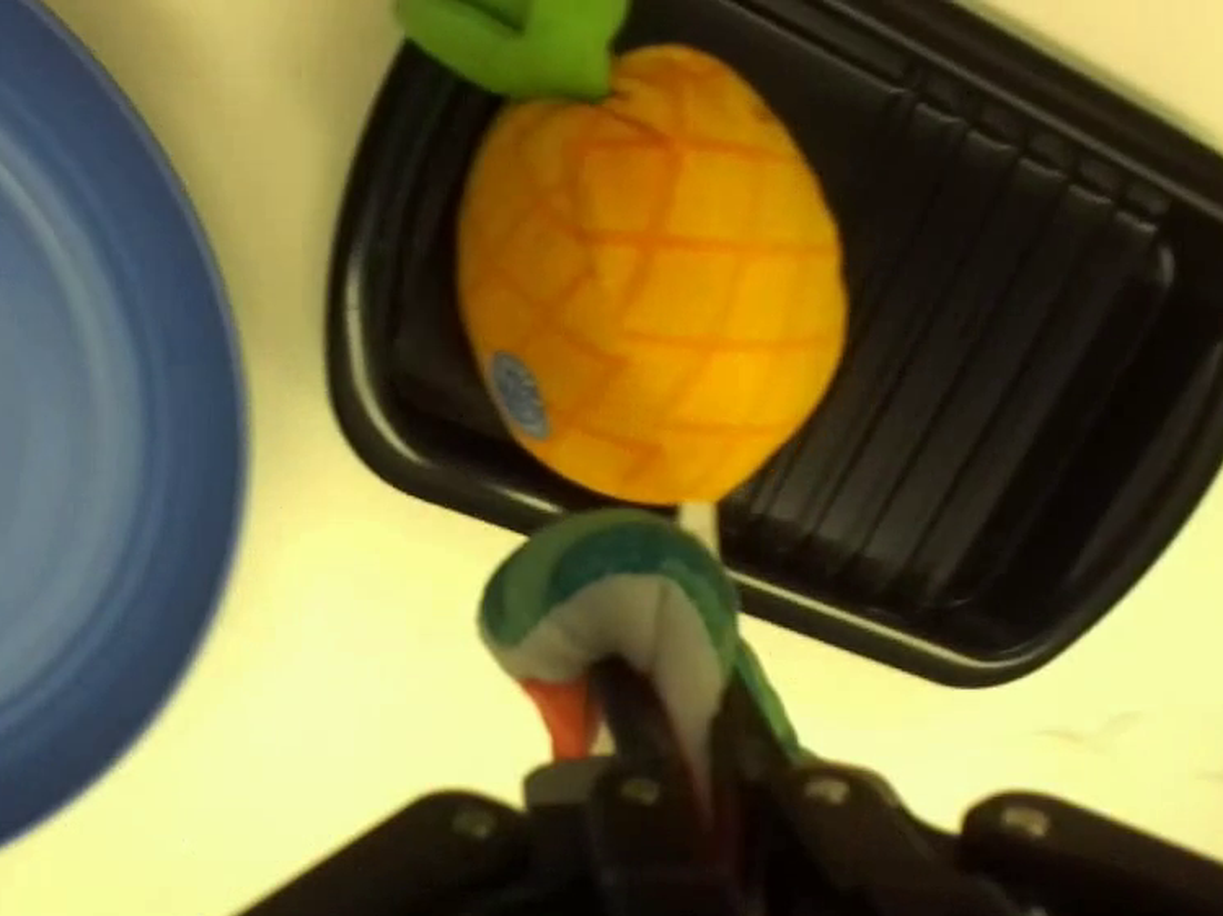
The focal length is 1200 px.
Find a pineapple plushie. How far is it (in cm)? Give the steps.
Pixel: (653, 274)
Opposite edges: (459, 271), (822, 197)
Size in pixels = sqrt((822 - 459)^2 + (271 - 197)^2) = 370 px
Real size ≈ 7.8 cm
Depth = focal length * real size / size in pixels = 1200 * 7.8 / 370 = 25.3 cm
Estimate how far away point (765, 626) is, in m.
0.37
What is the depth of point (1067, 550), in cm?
34.9
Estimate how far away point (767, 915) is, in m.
0.13
